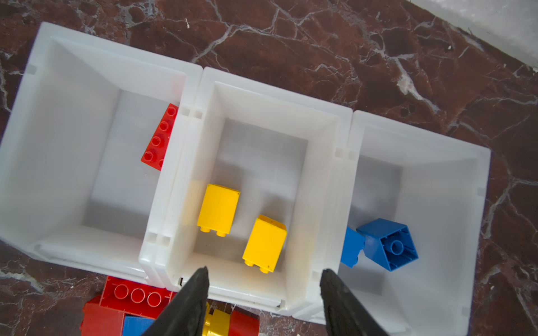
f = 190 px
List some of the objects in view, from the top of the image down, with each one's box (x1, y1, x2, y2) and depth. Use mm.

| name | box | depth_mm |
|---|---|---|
| white plastic bin | [0, 23, 202, 286] | 188 |
| white plastic bin | [140, 68, 352, 315] | 221 |
| red toy brick | [141, 104, 178, 171] | 191 |
| white plastic bin | [338, 111, 490, 336] | 187 |
| yellow toy brick | [198, 184, 240, 237] | 180 |
| yellow toy brick | [243, 215, 287, 274] | 182 |
| blue toy brick | [357, 219, 418, 271] | 183 |
| blue toy brick | [341, 227, 365, 267] | 187 |
| red toy brick | [100, 276, 175, 319] | 184 |

